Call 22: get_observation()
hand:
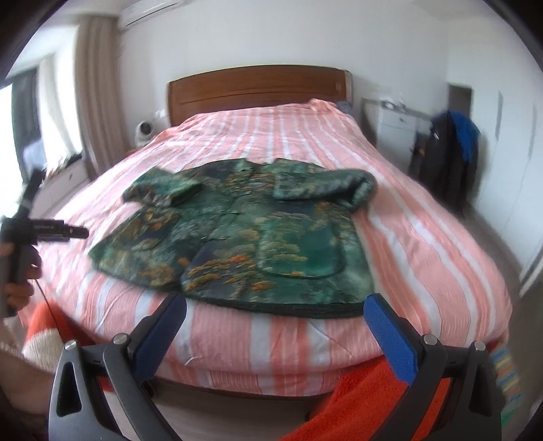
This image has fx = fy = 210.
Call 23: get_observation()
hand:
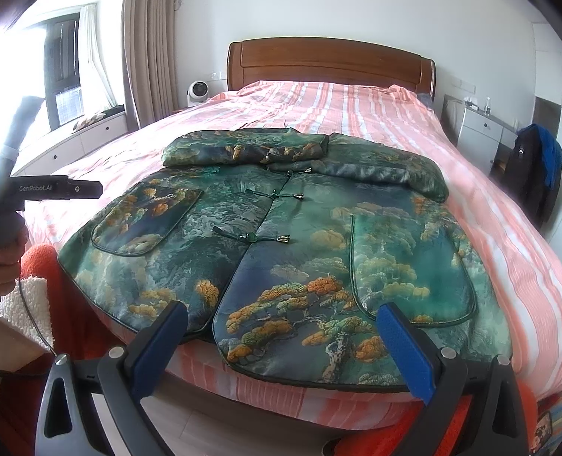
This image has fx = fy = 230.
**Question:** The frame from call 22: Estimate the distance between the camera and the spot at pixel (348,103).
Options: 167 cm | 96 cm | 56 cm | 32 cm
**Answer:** 167 cm

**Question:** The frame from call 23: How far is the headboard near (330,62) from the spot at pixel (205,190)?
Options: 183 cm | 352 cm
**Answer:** 183 cm

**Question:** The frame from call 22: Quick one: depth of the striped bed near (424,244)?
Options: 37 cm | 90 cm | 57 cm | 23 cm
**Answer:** 37 cm

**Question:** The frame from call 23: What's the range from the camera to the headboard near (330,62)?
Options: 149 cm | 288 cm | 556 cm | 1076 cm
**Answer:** 149 cm

